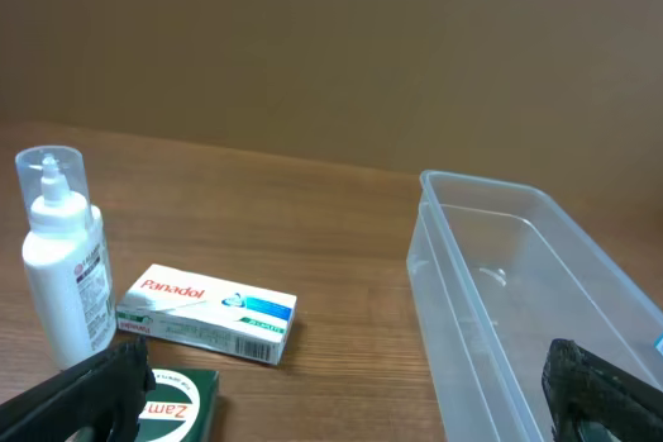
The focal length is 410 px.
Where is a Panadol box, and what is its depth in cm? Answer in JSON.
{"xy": [223, 315], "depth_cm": 28.8}
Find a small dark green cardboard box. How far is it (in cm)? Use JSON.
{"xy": [180, 405], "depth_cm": 22.7}
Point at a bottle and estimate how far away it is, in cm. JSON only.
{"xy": [65, 256], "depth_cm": 22.2}
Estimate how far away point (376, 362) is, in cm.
31.2
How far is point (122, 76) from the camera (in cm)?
53.6
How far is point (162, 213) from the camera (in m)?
0.43
